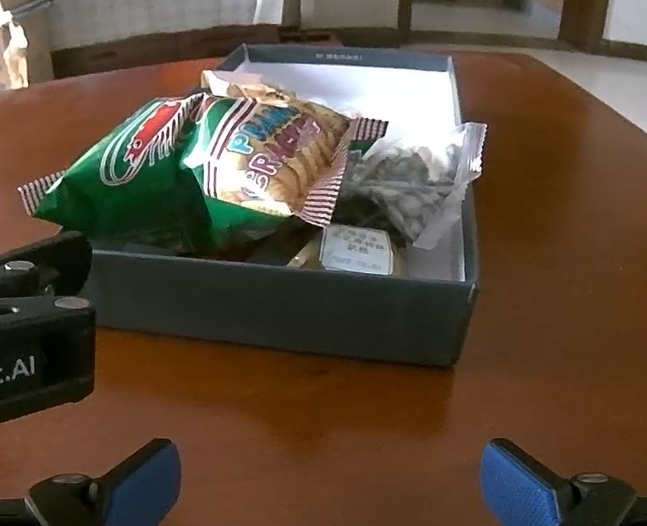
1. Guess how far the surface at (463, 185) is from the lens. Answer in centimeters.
25.2
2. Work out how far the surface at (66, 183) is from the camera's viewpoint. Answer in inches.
8.6
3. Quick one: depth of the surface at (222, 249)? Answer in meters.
0.251
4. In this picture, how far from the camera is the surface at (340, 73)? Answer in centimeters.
44.3
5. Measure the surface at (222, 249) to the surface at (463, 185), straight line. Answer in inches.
4.3
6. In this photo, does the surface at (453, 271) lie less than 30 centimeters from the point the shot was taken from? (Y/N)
Y
